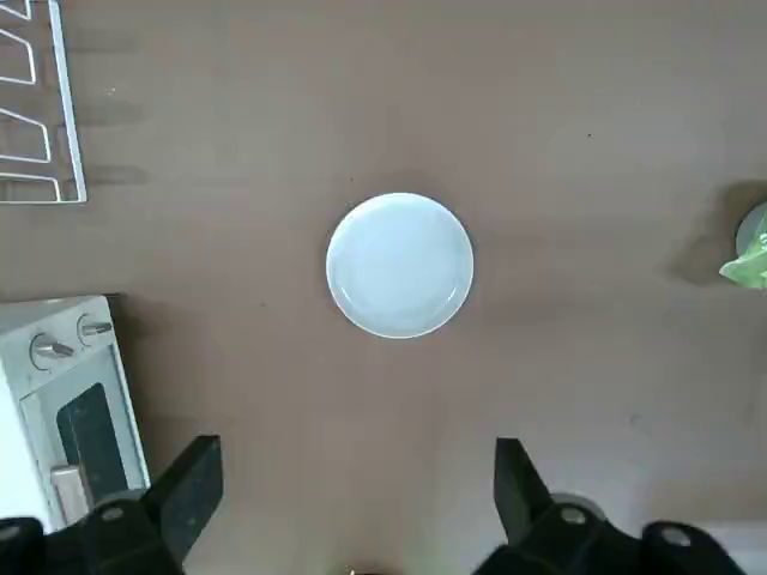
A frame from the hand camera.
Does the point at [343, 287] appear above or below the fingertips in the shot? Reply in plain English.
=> In the shot, the point at [343, 287] is above the fingertips.
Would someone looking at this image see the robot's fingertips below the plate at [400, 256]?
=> Yes.
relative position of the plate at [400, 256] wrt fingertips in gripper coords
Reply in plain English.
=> 0.020 m to the right, 0.042 m up and 0.443 m forward to get there.
